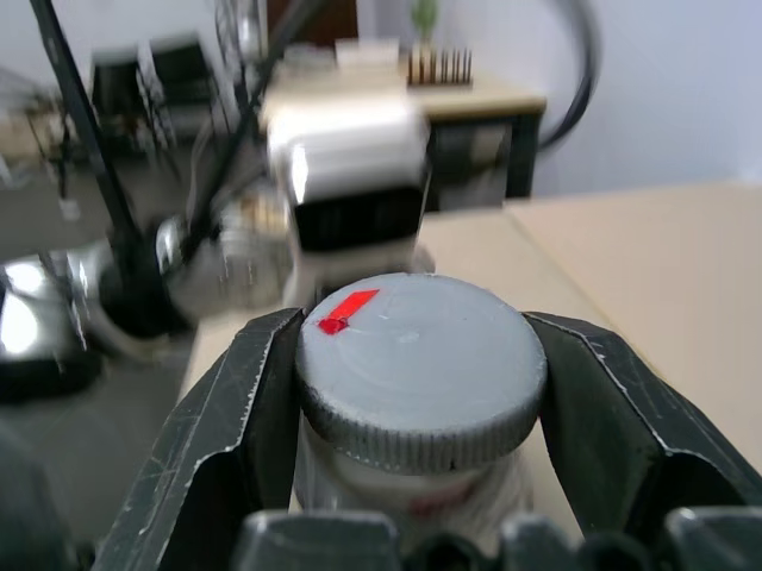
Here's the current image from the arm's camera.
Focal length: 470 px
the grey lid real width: 4.4 centimeters
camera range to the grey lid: 8.1 centimeters
